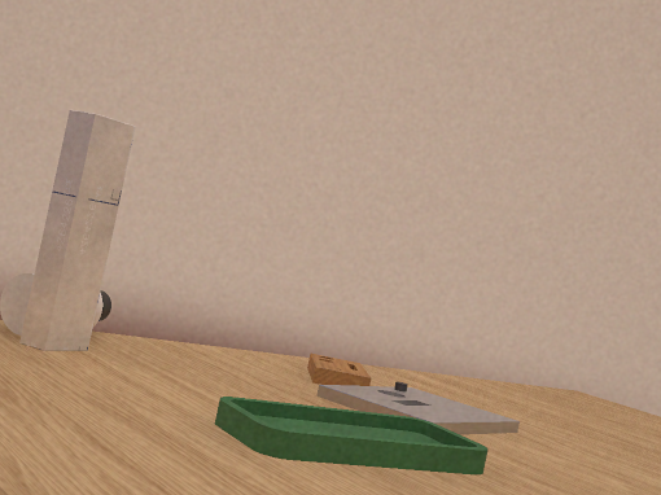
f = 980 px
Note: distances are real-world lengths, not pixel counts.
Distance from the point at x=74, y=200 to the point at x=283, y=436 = 30.7 centimeters
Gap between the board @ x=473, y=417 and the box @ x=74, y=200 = 19.9 centimeters
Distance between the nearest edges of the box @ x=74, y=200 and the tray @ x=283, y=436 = 20.2 centimeters
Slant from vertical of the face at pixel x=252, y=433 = 0°
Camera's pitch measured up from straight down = 90°
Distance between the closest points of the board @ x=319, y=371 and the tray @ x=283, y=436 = 19.1 centimeters
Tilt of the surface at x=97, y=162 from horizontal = 90°
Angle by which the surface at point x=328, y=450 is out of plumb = 0°
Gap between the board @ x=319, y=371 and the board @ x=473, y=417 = 1.2 centimeters
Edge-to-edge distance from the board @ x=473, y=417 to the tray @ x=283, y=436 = 3.9 centimeters
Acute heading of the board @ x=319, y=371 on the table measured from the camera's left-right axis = 86°
